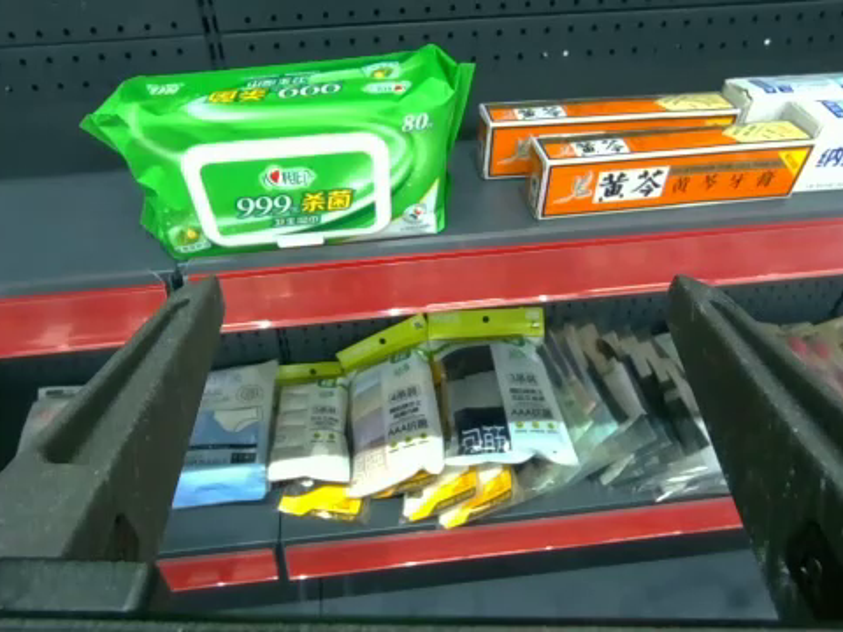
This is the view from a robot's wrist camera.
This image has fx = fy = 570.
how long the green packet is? 18.8 cm or so.
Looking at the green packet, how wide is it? 10.7 cm
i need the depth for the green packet I'd estimate 31.6 cm.
